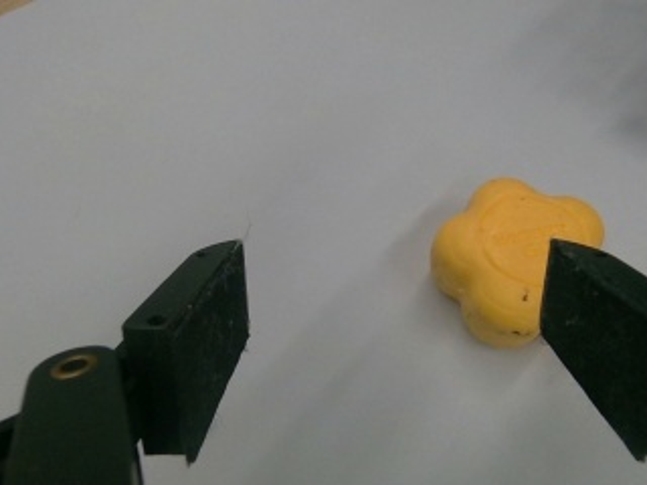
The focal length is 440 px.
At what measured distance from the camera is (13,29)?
0.997 feet

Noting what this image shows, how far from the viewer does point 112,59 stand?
0.279m

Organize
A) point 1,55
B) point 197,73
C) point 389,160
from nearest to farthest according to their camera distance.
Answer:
point 389,160
point 197,73
point 1,55

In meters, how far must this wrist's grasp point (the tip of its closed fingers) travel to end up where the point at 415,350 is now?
0.069

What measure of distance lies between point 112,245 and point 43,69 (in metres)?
0.150

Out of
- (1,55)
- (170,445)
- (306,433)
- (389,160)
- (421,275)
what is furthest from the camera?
(1,55)

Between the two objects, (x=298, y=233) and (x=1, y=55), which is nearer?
(x=298, y=233)

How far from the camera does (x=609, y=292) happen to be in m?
0.074

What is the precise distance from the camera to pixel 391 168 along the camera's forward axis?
0.709 ft

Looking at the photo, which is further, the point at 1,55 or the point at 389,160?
the point at 1,55

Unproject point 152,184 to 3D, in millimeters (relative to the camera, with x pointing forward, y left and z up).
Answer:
(224, 85, 29)

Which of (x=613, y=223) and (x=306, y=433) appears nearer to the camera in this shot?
(x=306, y=433)

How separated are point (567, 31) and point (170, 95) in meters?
0.240

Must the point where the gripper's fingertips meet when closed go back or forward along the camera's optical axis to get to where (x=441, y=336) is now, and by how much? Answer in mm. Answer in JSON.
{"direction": "forward", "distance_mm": 59}

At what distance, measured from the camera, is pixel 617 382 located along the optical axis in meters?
0.073

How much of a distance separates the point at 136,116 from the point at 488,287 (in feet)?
0.687

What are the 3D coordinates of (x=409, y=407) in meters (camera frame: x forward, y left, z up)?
(0.159, -0.032, -0.060)

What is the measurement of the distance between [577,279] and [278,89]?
207mm

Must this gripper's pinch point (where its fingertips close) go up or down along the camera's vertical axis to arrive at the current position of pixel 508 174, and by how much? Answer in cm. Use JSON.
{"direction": "up", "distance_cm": 4.0}

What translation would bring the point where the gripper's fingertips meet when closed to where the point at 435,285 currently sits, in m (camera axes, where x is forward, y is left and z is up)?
(0.070, -0.031, -0.011)

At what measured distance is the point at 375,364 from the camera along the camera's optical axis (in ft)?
0.552

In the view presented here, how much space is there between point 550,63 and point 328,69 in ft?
0.422

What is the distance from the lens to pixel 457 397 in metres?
0.159

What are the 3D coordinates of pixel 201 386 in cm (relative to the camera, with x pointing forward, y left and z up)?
(7.6, 2.1, -2.5)

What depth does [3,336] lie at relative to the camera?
0.619 feet

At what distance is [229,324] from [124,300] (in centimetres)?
12.4

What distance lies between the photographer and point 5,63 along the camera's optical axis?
285 millimetres
